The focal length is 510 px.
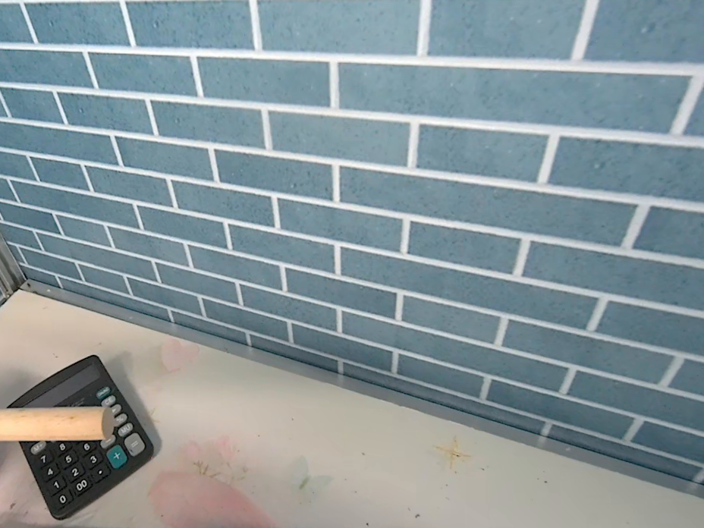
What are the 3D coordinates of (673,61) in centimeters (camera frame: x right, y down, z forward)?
(17.7, -10.8, 35.6)

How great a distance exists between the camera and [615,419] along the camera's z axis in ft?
1.78

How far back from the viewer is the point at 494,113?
0.40 metres

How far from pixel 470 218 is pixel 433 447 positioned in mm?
231

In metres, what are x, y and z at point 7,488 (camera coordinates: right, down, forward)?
(-0.374, 0.230, 0.476)

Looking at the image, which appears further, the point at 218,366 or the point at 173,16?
the point at 218,366

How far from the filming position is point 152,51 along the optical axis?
436mm

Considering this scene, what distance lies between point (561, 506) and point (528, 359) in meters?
0.13

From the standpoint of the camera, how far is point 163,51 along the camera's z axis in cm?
43.3

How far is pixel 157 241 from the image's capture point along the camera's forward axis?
589 millimetres

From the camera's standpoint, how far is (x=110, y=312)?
67.9 cm

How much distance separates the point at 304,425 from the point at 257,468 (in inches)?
2.75

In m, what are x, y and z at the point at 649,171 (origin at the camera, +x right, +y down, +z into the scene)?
(0.186, -0.054, 0.397)

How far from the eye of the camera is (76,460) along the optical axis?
486 millimetres

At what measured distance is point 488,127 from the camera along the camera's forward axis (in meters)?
0.40

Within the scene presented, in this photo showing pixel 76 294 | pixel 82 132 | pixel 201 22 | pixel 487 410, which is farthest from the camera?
pixel 76 294

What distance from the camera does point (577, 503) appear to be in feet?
1.70

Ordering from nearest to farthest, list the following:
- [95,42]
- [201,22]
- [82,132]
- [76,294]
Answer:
[201,22] → [95,42] → [82,132] → [76,294]

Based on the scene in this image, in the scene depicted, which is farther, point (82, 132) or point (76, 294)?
point (76, 294)

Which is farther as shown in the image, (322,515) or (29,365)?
(29,365)

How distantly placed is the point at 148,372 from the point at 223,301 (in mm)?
127

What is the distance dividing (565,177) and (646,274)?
9.6 centimetres

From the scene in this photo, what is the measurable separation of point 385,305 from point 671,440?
0.27 meters
